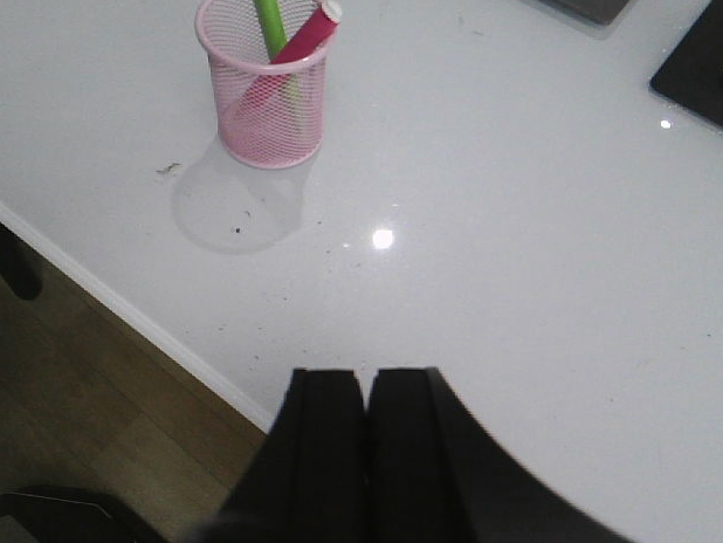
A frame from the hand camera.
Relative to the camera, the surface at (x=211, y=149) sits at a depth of 43.8 cm.
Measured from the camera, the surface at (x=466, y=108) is 48.7 cm away.
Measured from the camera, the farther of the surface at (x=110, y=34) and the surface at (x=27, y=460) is the surface at (x=27, y=460).
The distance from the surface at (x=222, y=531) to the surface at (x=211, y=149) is 39.8 cm.
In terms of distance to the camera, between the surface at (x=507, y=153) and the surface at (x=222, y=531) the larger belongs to the surface at (x=507, y=153).
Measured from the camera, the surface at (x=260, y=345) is 36.5 cm away.
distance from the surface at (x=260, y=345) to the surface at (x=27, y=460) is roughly 90.3 cm
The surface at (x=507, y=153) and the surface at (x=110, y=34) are 34.9 cm apart.
